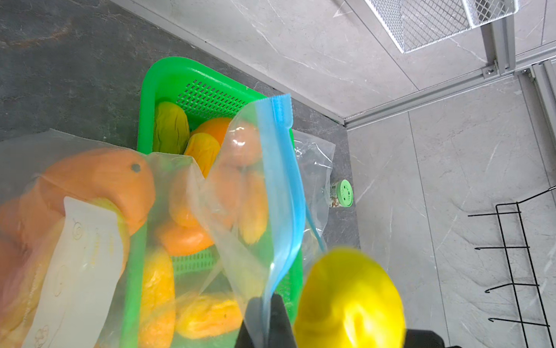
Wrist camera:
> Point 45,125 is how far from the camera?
27.9 centimetres
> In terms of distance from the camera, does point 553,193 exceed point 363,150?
No
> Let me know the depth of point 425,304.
75.6 centimetres
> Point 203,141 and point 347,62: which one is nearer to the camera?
Point 203,141
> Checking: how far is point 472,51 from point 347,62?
29.2 centimetres
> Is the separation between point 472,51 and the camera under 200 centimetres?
Yes
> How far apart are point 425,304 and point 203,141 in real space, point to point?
76.9 centimetres
